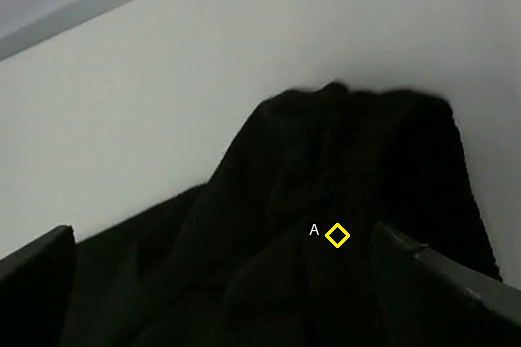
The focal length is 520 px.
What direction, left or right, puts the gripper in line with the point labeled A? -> Right.
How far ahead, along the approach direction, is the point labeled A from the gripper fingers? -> About 0.053m.
